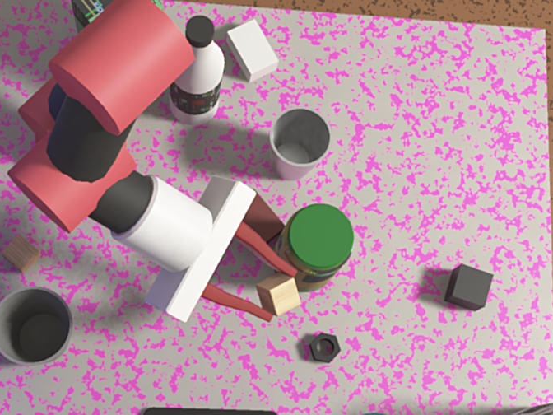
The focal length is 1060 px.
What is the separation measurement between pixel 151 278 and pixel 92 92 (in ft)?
1.56

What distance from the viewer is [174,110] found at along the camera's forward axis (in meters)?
1.30

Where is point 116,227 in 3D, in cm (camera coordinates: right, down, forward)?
(-15.1, 1.9, 100.1)

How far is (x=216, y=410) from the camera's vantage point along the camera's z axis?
1226 mm

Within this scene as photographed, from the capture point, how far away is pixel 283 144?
131.4 centimetres

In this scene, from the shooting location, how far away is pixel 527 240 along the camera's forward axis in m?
1.32

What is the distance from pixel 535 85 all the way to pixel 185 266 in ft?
1.92

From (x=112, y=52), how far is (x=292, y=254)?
39.0 centimetres

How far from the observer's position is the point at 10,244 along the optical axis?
1.22 metres

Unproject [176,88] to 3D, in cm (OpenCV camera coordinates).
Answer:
(-11.4, -13.6, 121.2)

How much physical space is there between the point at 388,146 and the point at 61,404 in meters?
0.51

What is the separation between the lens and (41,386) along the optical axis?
1220 millimetres

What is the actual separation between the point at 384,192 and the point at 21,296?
1.502 feet

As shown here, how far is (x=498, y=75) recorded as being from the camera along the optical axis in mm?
1371

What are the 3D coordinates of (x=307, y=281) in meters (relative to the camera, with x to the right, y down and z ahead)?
(0.035, 0.083, 1.197)

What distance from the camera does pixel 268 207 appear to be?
1266mm

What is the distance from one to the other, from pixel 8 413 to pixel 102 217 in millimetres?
346

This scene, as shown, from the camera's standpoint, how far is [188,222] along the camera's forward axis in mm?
1019
